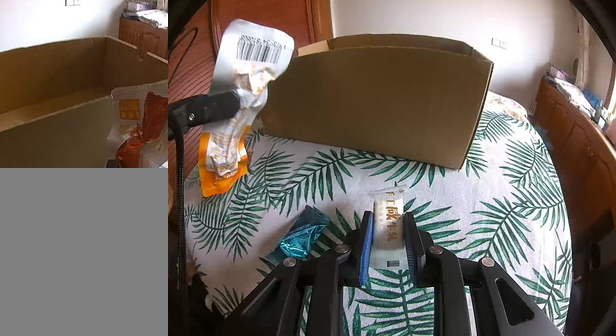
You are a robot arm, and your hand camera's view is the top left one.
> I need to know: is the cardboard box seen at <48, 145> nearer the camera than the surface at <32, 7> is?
yes
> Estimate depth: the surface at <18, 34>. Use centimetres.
It's roughly 187.2 centimetres from the lens.
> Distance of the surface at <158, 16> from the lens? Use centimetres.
About 168.6 centimetres.
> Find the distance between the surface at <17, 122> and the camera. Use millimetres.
The surface at <17, 122> sits about 350 millimetres away.
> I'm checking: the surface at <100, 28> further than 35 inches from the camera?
yes
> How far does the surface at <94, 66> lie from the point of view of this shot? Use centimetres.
Its depth is about 43.9 centimetres.
